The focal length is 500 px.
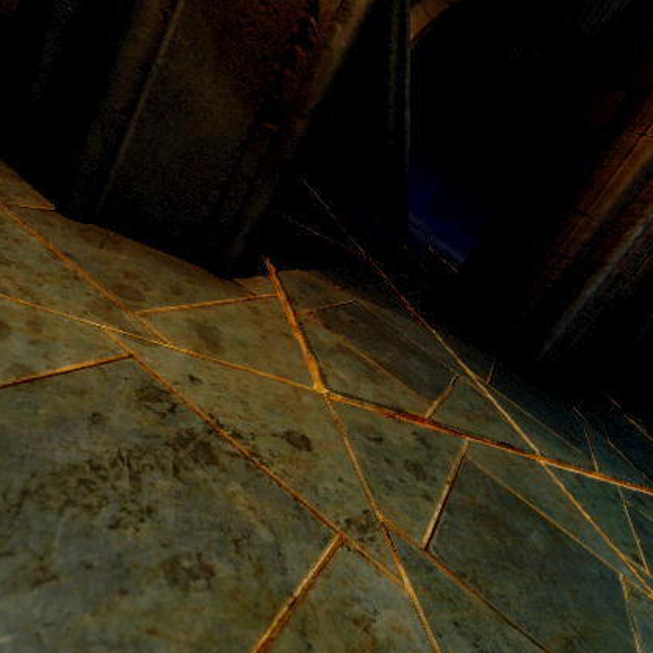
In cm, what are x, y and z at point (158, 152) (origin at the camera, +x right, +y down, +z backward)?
(-54, -57, -170)

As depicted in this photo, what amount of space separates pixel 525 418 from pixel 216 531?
75.6 inches

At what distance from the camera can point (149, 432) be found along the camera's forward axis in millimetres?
1008

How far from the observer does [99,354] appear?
44.9 inches

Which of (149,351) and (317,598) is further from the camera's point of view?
(149,351)

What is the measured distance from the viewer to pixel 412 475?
142 centimetres

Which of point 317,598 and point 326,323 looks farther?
point 326,323

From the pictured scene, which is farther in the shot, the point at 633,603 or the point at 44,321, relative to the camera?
the point at 633,603

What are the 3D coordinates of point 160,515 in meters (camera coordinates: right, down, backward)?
(-0.28, 0.32, -0.85)

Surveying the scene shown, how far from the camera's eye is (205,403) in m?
1.19

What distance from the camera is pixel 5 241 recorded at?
1378 mm

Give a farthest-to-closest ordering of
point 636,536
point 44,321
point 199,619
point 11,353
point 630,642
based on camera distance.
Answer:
1. point 636,536
2. point 630,642
3. point 44,321
4. point 11,353
5. point 199,619

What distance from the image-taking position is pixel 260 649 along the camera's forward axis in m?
0.74

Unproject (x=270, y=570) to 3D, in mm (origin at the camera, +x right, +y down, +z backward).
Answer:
(-95, 423, -865)

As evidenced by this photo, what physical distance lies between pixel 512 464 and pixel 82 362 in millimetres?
1522

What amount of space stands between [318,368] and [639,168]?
7.87ft

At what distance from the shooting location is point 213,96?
5.44 ft

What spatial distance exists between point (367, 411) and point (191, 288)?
717 millimetres

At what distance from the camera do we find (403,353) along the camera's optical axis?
7.47ft

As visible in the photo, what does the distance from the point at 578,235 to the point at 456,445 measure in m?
1.92

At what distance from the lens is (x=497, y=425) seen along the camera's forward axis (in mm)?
2107

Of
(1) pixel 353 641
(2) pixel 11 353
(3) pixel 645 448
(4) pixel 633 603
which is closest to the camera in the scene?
(1) pixel 353 641

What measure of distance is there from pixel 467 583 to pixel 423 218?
1182 centimetres
